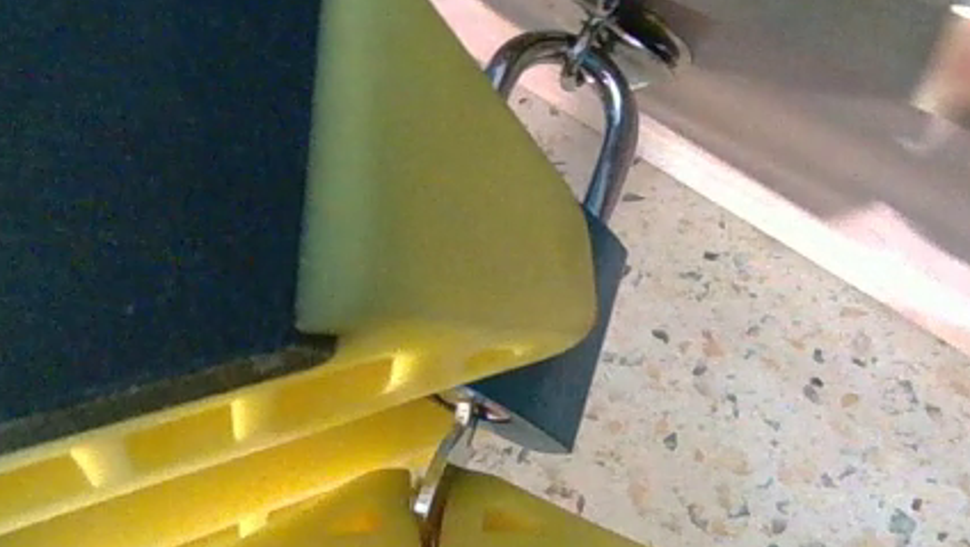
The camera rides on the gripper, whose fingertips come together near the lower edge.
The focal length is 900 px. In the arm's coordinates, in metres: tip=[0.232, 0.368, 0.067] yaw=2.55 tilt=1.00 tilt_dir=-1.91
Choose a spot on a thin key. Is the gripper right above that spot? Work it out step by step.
Thin key: at (438, 463)
Spot straight below the gripper: (435, 525)
Offset right in the image ≈ 0.002 m
Offset up in the image ≈ 0.005 m
Image right, in the arm's axes = (cos(yaw), sin(yaw)) = (cos(2.55), sin(2.55)) = (-0.830, 0.558)
Image up, in the arm's axes = (-sin(yaw), cos(yaw)) = (-0.558, -0.830)
Move = offset right × image right + offset up × image up = 0.002 × (-0.830, 0.558) + 0.005 × (-0.558, -0.830) = (-0.004, -0.003) m
Goal = tip + move = (0.232, 0.368) + (-0.004, -0.003) = (0.228, 0.365) m
Distance to move = √((-0.004)² + (-0.003)²) = 0.005 m
Lined up (within 0.02 m)? 0.005 < 0.02, so yes
